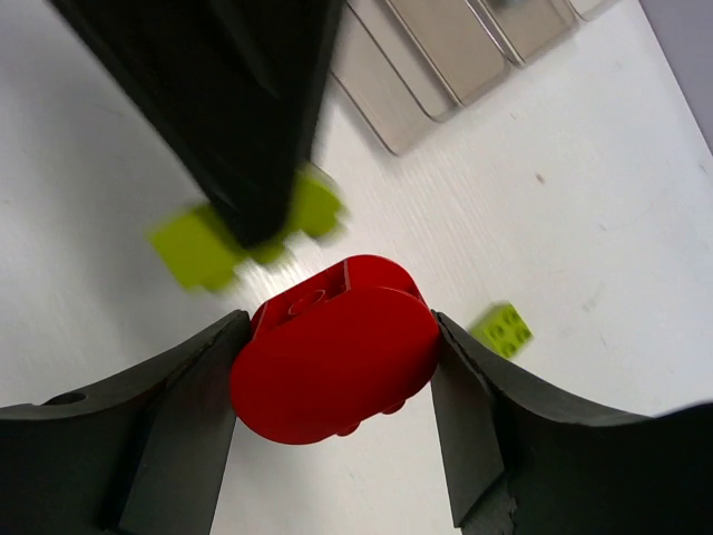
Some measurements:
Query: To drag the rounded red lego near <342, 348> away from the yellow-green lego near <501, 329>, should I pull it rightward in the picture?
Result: No
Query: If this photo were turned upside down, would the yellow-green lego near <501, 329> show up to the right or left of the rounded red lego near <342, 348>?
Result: Left
